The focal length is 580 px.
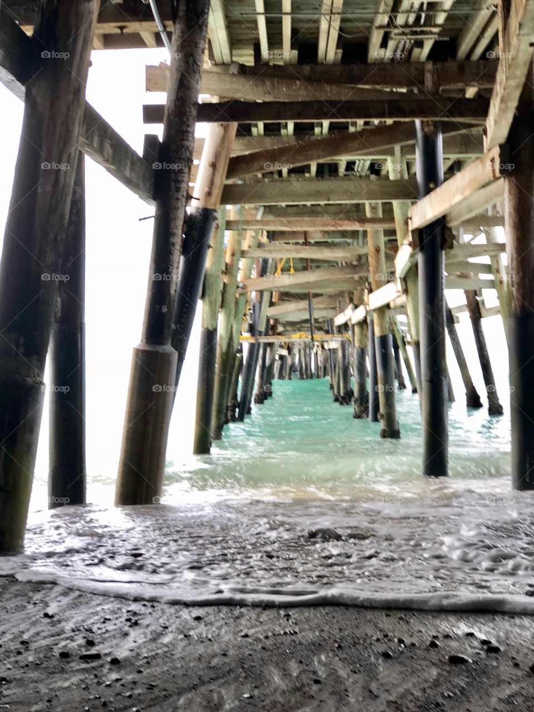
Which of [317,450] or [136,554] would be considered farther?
[317,450]

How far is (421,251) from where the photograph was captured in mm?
6105

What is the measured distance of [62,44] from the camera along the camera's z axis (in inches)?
106

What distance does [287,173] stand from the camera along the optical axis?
9.12 m

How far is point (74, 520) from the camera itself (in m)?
3.33

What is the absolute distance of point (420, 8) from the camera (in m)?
5.16

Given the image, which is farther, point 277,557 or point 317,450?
point 317,450

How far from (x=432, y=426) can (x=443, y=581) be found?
3873mm

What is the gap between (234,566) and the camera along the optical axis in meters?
2.47

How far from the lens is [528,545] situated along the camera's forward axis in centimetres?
266

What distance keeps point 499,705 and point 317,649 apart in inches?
19.7

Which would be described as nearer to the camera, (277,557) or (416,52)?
(277,557)

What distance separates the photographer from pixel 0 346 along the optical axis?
2555 millimetres

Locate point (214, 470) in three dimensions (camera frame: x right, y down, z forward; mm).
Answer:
(-675, 1485, 7520)

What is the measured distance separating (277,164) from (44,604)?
204 inches

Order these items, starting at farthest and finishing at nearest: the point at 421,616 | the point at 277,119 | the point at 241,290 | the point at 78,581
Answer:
the point at 241,290, the point at 277,119, the point at 78,581, the point at 421,616

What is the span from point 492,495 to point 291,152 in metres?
4.01

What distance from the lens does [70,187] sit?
2.74 m

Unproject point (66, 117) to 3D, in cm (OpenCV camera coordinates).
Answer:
(-94, -112, 271)

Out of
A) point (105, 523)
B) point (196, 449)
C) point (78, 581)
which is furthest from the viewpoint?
point (196, 449)

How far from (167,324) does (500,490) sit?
298cm

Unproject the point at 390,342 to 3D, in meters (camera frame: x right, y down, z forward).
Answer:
(2.13, -0.23, 9.97)

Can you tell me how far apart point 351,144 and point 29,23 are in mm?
3211
